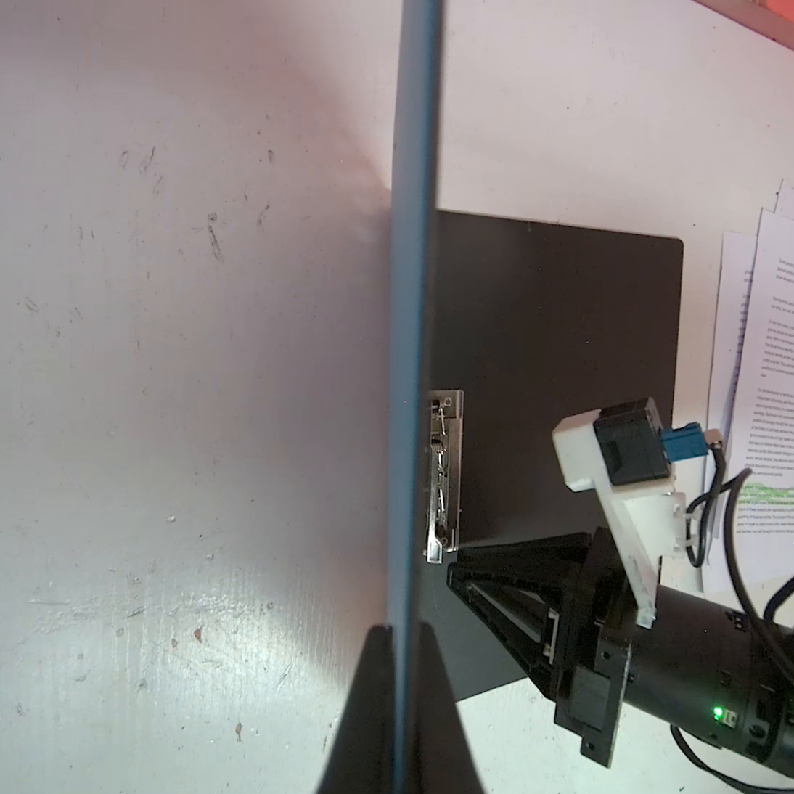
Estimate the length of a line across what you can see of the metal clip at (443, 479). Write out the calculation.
Real span ~ 10.5 cm
Edges: (441, 562), (446, 391)
Apparent span = sqrt((446 - 441)**2 + (562 - 391)**2) = 171 px
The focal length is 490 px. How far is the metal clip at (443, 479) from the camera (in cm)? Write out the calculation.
Depth = focal length * real span / apparent span = 490 * 10.5 / 171 = 30.1 cm
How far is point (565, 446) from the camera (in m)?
0.24
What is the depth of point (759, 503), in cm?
45.4
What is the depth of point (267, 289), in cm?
26.2
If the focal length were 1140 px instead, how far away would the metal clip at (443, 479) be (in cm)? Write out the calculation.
Depth = focal length * real span / apparent span = 1140 * 10.5 / 171 = 70.0 cm
